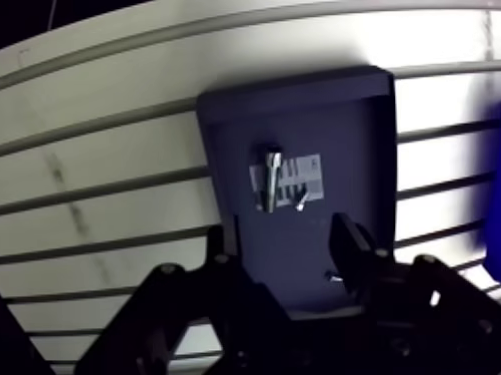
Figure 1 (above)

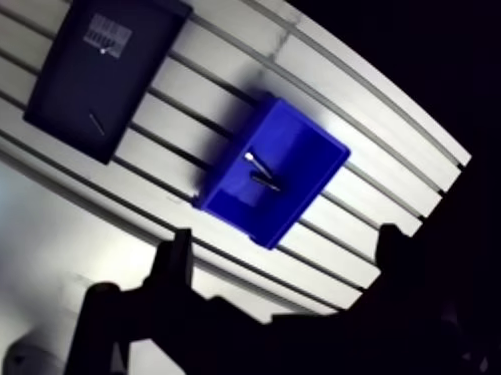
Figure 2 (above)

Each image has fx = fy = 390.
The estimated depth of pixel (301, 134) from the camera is 47.3 cm.
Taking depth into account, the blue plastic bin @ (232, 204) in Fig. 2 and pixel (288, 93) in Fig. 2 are 15.6 cm apart.
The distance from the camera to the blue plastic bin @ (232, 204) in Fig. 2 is 48.8 cm.
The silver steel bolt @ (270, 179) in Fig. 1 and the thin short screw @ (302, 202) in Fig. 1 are 3.4 cm apart.
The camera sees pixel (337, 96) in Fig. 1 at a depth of 22.5 cm.
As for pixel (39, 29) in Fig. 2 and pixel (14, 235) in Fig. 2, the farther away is pixel (14, 235) in Fig. 2.
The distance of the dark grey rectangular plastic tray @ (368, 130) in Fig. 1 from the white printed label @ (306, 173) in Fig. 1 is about 5.5 cm.
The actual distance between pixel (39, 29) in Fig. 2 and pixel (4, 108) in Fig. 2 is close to 11.6 cm.
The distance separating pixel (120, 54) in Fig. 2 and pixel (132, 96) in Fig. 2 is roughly 5.3 cm.
